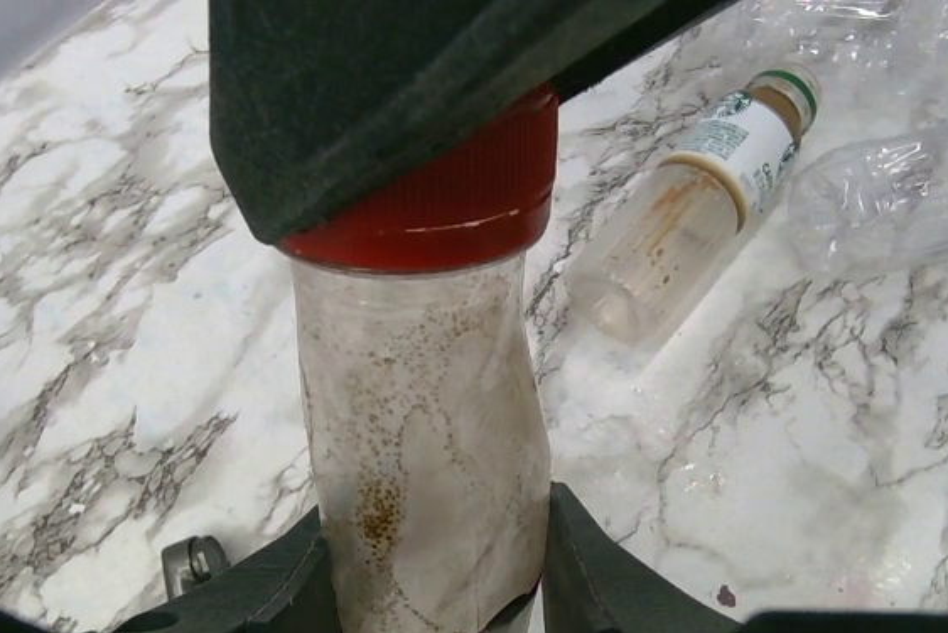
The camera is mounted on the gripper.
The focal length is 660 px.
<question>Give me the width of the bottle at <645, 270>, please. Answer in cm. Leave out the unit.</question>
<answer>5.1</answer>
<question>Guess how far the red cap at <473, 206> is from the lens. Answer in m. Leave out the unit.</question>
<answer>0.078</answer>
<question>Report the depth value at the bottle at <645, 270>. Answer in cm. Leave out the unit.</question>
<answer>29.8</answer>
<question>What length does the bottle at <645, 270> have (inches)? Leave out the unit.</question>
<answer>6.8</answer>
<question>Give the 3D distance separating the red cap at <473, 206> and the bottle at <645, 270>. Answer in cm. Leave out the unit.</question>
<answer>23.6</answer>
